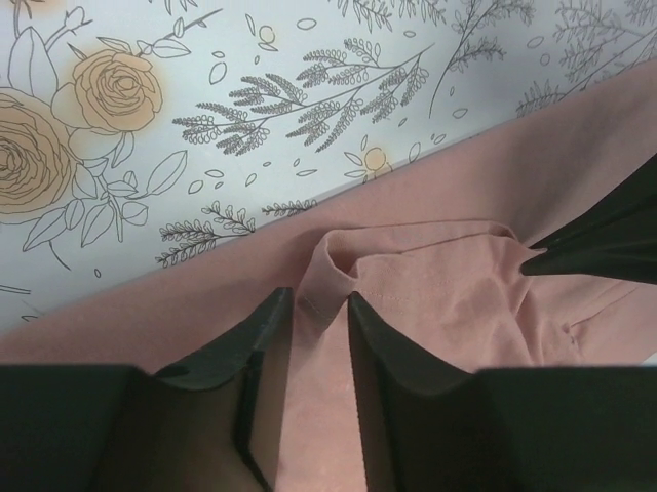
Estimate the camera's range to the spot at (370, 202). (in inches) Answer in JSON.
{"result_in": 7.0}
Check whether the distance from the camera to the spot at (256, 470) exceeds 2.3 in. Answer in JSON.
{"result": true}
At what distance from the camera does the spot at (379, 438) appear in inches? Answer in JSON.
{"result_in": 2.6}
